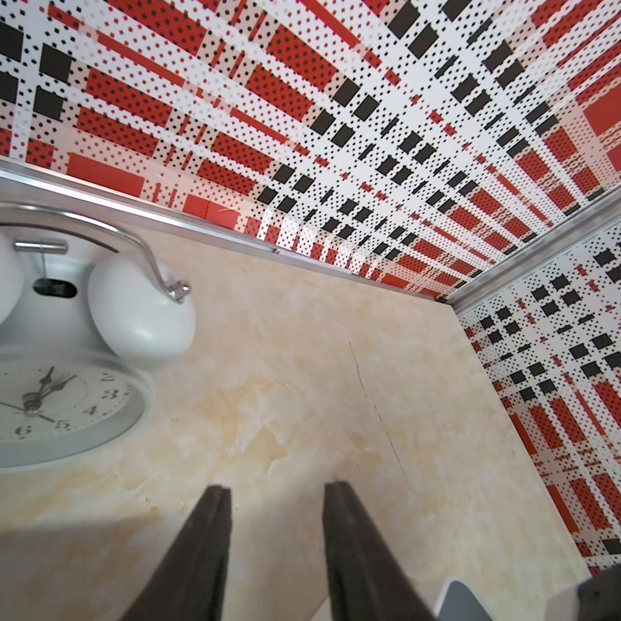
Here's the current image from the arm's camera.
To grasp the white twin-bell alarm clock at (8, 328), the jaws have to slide left.
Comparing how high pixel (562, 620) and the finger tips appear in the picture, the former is lower.
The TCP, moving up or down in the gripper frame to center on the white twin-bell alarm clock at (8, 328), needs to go 0.029m up.
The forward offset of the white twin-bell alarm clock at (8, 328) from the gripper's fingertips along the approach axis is 0.040m.
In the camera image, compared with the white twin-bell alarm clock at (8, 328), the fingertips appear lower.
